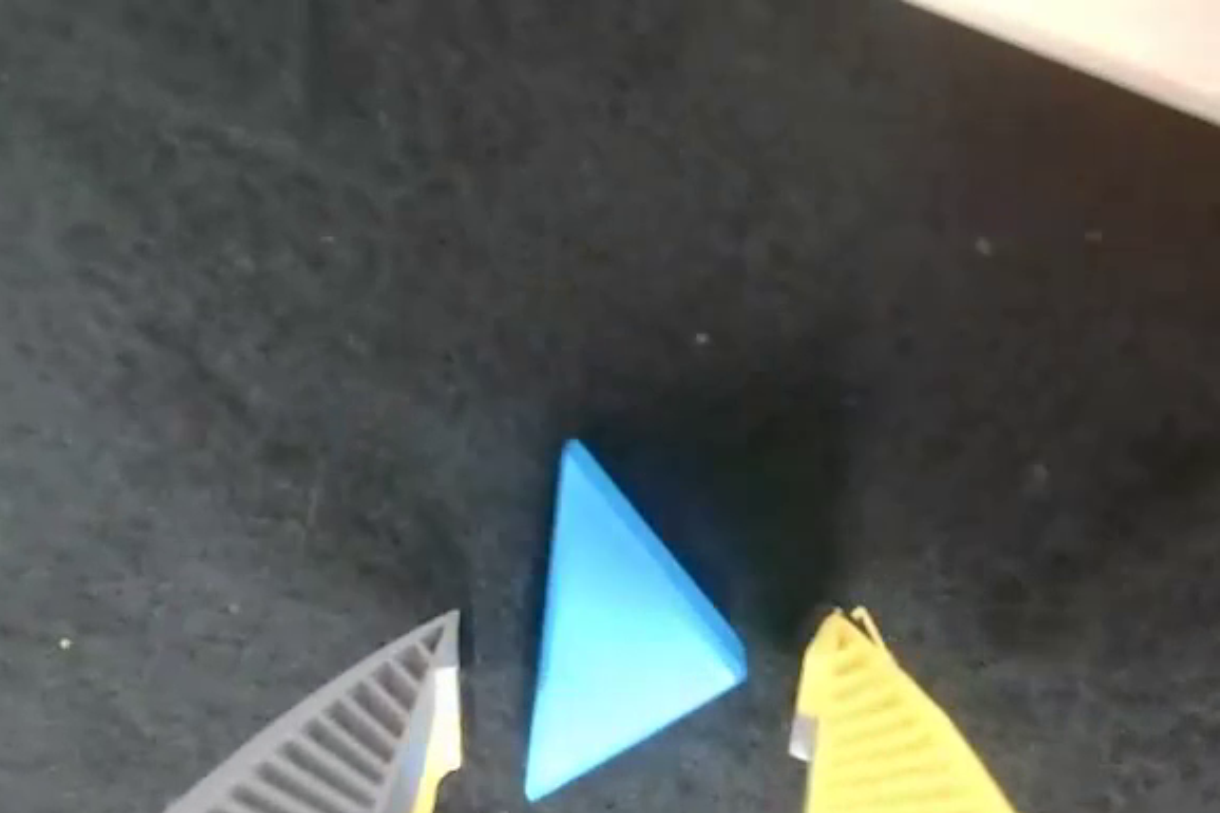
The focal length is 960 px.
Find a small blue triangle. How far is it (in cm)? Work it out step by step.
Pixel: (613, 624)
Edges: (541, 619), (739, 639)
Span in pixels = √((739 - 541)² + (639 - 619)²) = 199 px
Actual span ≈ 2.4 cm
Distance = focal length × actual span / span in pixels = 960 × 2.4 / 199 = 11.6 cm
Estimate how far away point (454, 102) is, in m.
0.094
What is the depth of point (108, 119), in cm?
9.5
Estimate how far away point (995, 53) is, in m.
0.091
